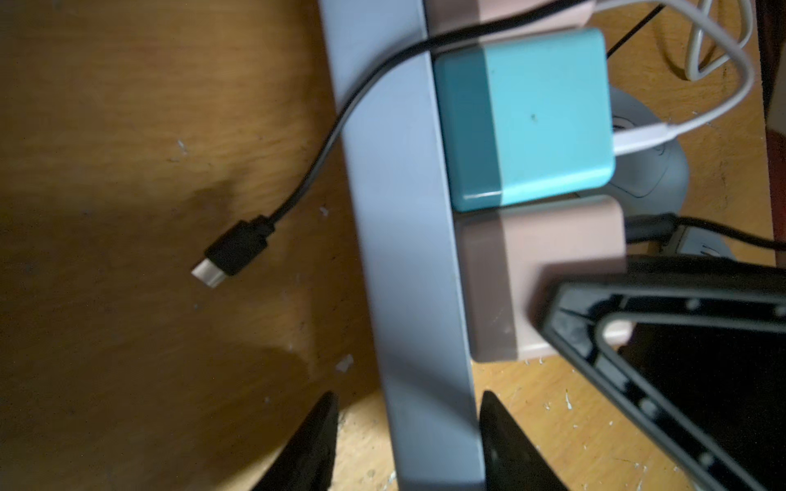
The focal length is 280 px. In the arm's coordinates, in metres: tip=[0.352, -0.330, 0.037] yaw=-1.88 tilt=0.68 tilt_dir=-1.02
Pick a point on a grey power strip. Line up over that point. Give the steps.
Grey power strip: at (404, 255)
Spot straight below the gripper: (403, 404)
Error right in the image ≈ -0.011 m
Error up in the image ≈ 0.048 m
Image right, in the arm's axes = (cos(yaw), sin(yaw)) = (cos(-1.88), sin(-1.88)) = (-0.304, -0.953)
Image up, in the arm's axes = (-sin(yaw), cos(yaw)) = (0.953, -0.304)
Move = error right × image right + error up × image up = -0.011 × (-0.304, -0.953) + 0.048 × (0.953, -0.304) = (0.049, -0.004) m
New position = tip + move = (0.352, -0.330) + (0.049, -0.004) = (0.401, -0.334) m
Length of the move = √(0.049² + (-0.004)²) = 0.049 m
Already lined up (within 0.02 m)? 0.049 ≥ 0.02, so no
